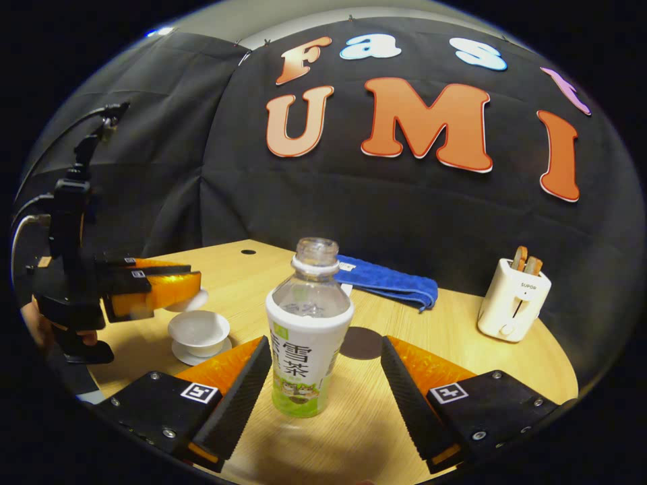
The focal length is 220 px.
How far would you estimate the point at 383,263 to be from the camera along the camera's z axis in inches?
24.62

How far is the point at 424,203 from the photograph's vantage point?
0.523m

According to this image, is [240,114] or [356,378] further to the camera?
[240,114]

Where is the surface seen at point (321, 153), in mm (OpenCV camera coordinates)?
(-8, -324, 640)

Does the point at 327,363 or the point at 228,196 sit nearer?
the point at 327,363

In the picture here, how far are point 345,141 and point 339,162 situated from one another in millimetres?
78

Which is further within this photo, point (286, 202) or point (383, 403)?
point (286, 202)

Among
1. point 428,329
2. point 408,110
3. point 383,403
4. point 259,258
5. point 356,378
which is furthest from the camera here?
point 259,258

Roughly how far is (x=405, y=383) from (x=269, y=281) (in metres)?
0.483

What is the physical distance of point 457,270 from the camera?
515mm

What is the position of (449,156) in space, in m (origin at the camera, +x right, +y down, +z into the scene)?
(0.323, -0.254, 0.450)

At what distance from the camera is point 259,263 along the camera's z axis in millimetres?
650

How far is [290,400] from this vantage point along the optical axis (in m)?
0.155

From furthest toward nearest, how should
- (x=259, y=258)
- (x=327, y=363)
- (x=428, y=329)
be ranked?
(x=259, y=258) → (x=428, y=329) → (x=327, y=363)

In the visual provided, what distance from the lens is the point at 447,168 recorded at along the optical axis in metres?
0.465

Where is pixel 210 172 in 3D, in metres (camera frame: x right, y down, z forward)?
(-0.563, -0.399, 0.930)

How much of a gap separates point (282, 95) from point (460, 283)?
98.5cm

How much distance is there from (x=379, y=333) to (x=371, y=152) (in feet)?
1.707

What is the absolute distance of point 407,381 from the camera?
0.080 m

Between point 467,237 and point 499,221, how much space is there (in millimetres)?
108

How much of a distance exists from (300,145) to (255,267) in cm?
47.7

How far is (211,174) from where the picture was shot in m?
0.928

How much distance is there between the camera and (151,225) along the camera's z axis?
76.0 centimetres
